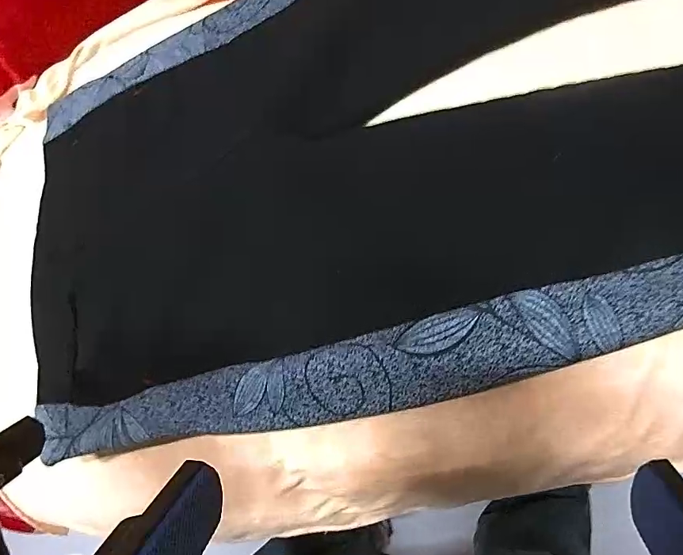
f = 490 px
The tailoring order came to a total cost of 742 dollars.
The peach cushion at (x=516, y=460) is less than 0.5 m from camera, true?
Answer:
yes
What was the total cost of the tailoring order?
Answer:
The total cost was 742 dollars.
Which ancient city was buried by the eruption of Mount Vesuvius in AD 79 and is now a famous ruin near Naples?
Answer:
The city was Pompeii.
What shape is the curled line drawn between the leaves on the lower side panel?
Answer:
It is a spiral.
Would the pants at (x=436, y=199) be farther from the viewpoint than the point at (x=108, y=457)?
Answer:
no
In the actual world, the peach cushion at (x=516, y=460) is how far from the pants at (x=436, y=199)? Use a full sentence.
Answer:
The estimated distance from the pants at (x=436, y=199) to the peach cushion at (x=516, y=460) is 0.16 m.
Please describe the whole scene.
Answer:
A pair of black pants with blue leaf-patterned side panels is spread out on a pale, padded fabric surface. Some red material shows in the top left corner. Dark gripper parts poke in along the bottom edge, where dark shapes that look like someone's legs can also be seen.
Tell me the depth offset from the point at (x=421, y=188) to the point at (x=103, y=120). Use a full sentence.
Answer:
Relative to the camera, the point at (x=103, y=120) is deeper than the point at (x=421, y=188) by 0.14 m.
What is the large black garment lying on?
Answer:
It is lying on a soft, peach-and-cream fabric surface.
